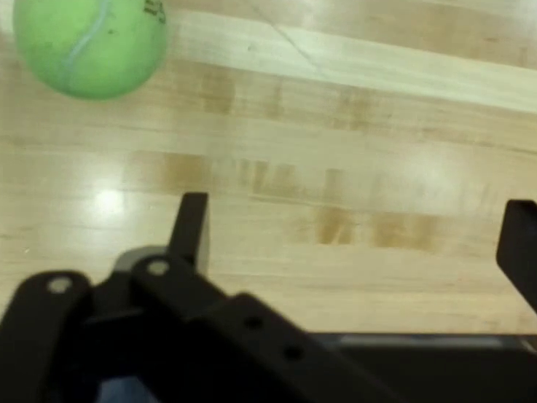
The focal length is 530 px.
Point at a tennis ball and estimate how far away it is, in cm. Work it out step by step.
Location: (89, 14)
Edge pixels: (13, 24), (165, 24)
Apparent size = 165 − 13 = 152 px
True size ≈ 6.0 cm
Distance from the camera = focal length × true size / apparent size = 530 × 6.0 / 152 = 20.9 cm
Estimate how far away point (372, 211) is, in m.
0.348
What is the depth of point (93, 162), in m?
0.293
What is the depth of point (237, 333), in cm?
8.6
